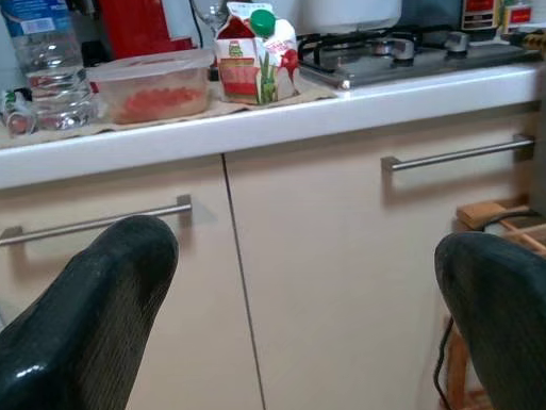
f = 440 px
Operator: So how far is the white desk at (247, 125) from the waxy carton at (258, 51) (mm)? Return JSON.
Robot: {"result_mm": 81}
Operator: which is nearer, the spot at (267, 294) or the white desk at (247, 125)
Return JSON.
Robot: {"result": "white desk at (247, 125)"}
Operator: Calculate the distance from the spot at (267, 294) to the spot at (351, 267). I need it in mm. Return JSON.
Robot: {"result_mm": 114}
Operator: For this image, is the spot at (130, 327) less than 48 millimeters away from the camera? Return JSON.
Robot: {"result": false}
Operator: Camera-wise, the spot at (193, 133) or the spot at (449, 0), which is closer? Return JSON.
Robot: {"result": "spot at (193, 133)"}
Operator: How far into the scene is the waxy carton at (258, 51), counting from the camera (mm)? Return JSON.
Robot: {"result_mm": 464}
